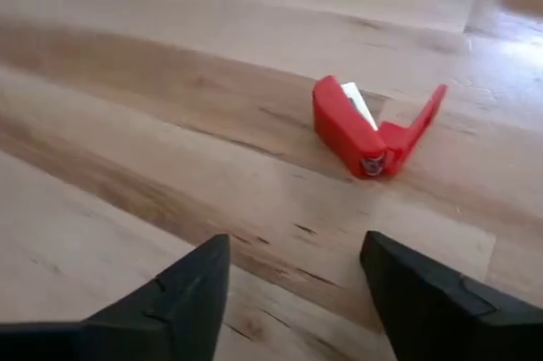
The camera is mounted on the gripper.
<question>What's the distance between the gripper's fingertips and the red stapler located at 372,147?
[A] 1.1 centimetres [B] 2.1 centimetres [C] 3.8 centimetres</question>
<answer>[C] 3.8 centimetres</answer>
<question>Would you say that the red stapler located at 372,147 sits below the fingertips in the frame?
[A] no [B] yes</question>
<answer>[A] no</answer>
